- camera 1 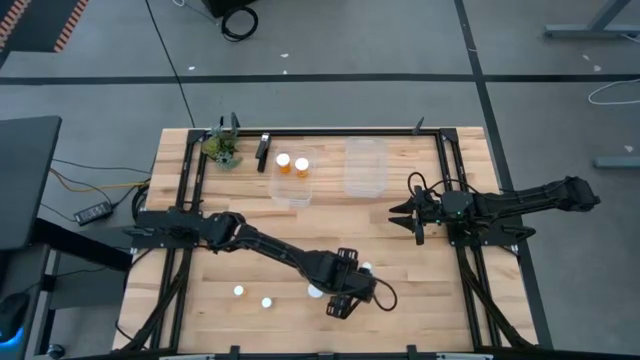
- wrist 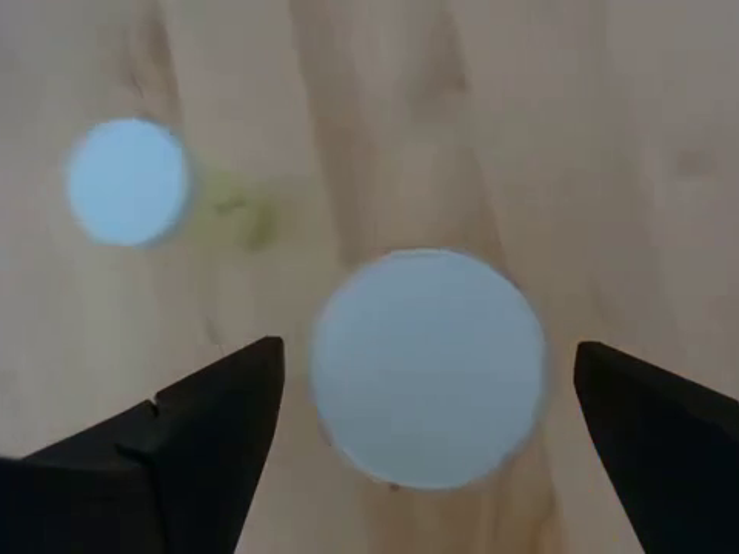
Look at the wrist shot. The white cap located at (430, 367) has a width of 48 millimeters.
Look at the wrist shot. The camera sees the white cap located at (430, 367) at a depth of 99 millimeters.
